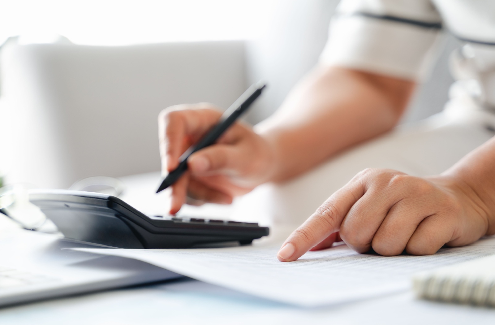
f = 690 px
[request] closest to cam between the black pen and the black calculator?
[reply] black calculator
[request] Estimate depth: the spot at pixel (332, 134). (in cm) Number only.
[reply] 68.5
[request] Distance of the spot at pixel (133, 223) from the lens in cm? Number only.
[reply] 43.8
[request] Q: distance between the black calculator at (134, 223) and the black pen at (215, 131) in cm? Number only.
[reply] 18.3
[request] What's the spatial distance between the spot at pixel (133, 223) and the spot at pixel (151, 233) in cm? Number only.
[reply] 1.5
